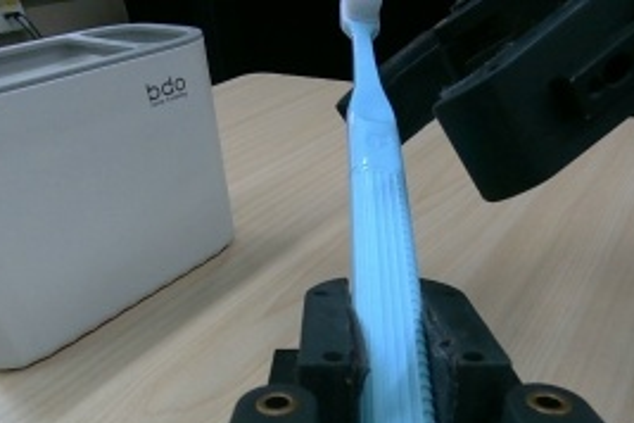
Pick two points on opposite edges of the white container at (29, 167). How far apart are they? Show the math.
Physical size: about 13.8 cm
Edge pixels: (7, 49), (67, 343)
Apparent size = sqrt((67 - 7)^2 + (343 - 49)^2) = 300 px
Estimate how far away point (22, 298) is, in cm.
20.7
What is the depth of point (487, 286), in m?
0.25
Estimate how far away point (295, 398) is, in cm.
7.0
